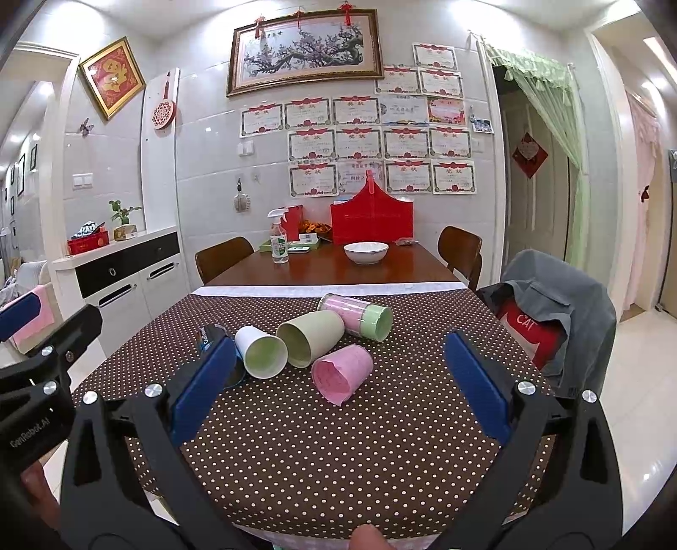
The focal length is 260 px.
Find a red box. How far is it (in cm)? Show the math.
Position in the image: (371, 220)
Endpoints: (330, 208), (413, 206)
Size in pixels = √((413 − 330)² + (208 − 206)²) = 83 px
Physical size ≈ 41.8 cm
Depth = focal length × physical size / size in pixels = 260 × 41.8 / 83 = 130.9 cm
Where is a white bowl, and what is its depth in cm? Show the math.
Position in the image: (366, 253)
Endpoints: (345, 253), (386, 253)
Size in pixels = 386 − 345 = 41 px
Physical size ≈ 14.8 cm
Depth = focal length × physical size / size in pixels = 260 × 14.8 / 41 = 93.9 cm
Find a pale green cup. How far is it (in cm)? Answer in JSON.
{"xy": [309, 339], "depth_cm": 37.6}
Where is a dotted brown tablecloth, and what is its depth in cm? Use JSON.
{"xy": [339, 457], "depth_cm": 23.2}
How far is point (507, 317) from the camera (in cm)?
68.2
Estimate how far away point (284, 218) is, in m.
1.051
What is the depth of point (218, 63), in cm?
124.8
